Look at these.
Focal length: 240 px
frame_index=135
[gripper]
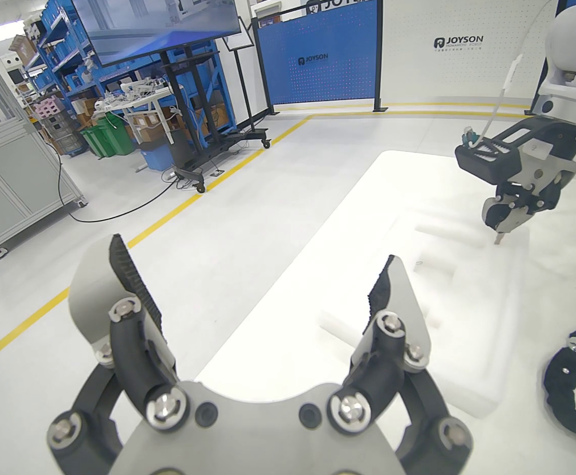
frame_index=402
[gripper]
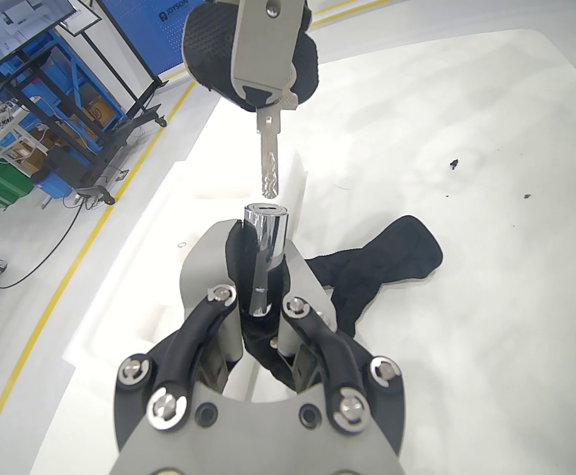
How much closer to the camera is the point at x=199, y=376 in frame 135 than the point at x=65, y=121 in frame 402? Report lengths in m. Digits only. 1.60
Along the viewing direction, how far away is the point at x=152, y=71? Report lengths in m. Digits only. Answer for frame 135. 3.06
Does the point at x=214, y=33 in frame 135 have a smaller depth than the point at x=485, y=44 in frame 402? No.
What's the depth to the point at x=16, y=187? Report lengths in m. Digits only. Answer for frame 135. 1.80
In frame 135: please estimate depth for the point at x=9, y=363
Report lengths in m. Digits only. 0.97
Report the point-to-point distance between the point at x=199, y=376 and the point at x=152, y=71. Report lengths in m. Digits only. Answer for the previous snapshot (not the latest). 4.05
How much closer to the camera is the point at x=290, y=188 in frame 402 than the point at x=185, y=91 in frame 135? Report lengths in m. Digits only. 2.00
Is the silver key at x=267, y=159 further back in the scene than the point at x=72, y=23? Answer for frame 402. No.
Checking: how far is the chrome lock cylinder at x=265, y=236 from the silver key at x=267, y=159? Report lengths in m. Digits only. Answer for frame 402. 0.04
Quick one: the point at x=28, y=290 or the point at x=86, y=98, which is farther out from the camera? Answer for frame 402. point at x=86, y=98
